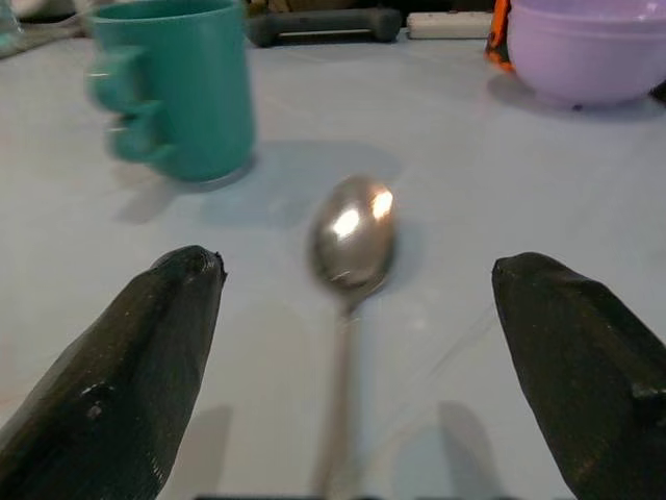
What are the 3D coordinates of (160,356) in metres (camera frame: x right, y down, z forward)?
(-0.028, 0.018, 0.068)

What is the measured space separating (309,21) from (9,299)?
47.2 cm

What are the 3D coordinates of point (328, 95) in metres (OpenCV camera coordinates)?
(-0.005, -0.138, 0.387)

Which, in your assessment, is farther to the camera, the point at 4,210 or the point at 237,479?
the point at 4,210

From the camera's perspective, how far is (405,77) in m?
0.422

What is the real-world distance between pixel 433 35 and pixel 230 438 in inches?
21.55

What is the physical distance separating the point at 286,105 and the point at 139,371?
1.108 feet

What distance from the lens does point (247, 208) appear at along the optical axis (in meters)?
0.237

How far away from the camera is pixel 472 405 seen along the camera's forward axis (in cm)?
14.0

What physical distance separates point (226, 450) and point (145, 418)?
74 millimetres

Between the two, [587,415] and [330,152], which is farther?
[330,152]

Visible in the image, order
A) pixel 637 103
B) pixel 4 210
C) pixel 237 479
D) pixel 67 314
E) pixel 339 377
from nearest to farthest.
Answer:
pixel 237 479
pixel 339 377
pixel 67 314
pixel 4 210
pixel 637 103

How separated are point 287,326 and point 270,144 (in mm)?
176

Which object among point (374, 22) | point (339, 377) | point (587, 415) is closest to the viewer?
point (587, 415)

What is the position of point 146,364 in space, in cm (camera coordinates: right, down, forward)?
(-2.8, 1.8, 6.3)

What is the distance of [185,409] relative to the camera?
80 mm

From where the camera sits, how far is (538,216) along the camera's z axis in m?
0.225

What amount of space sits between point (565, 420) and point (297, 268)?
0.443 ft

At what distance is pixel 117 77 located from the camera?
0.192 meters

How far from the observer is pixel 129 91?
197mm

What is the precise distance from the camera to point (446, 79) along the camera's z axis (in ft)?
1.355

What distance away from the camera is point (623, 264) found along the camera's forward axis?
0.193 m

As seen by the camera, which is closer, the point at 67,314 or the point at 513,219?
the point at 67,314
